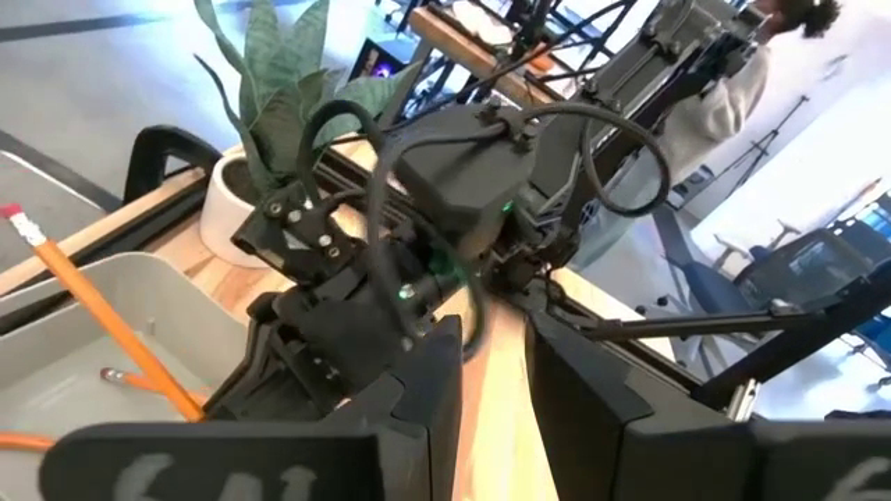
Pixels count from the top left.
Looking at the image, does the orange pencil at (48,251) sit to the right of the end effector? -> No
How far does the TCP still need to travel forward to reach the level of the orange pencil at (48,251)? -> Roughly 8.3 cm
